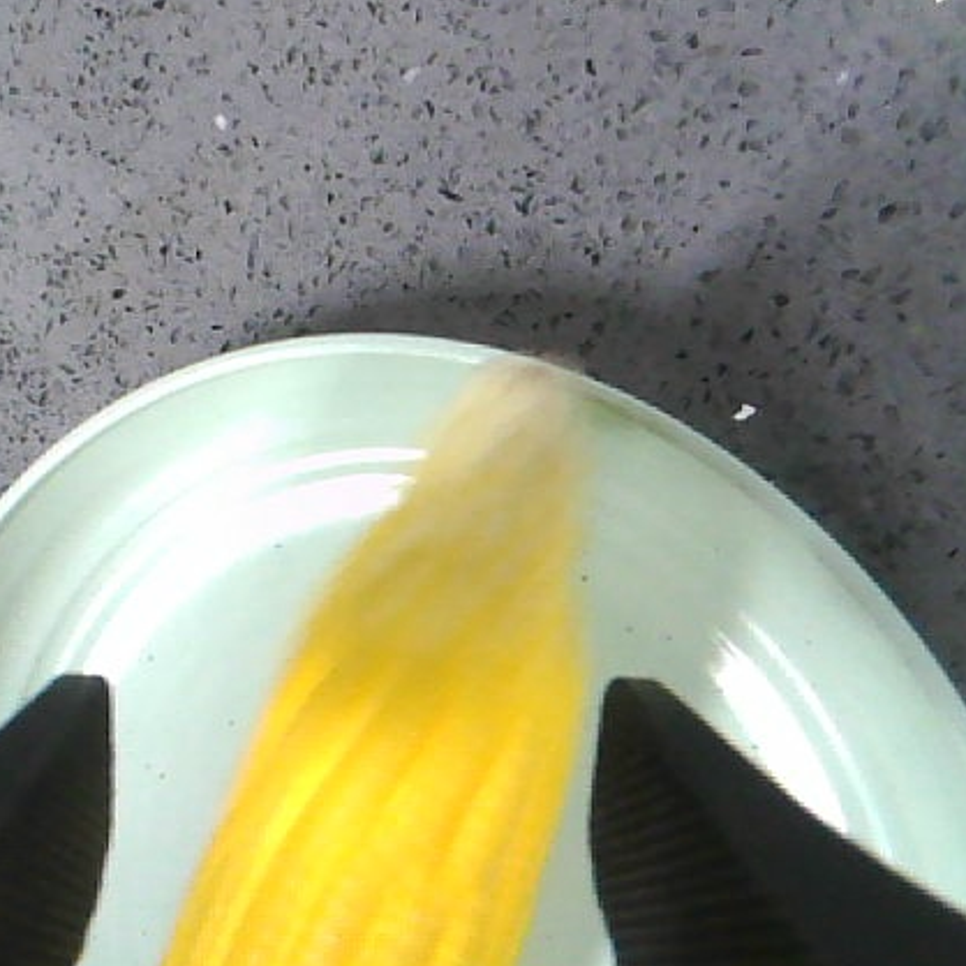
The end effector points straight at the corn cob after shifting 0.0 inches to the left and 1.6 inches down.
To center on the green plate, the arm must translate left.
The camera depth at the green plate is 8.4 inches.
The gripper's remaining advance to be level with the corn cob is 0.9 inches.
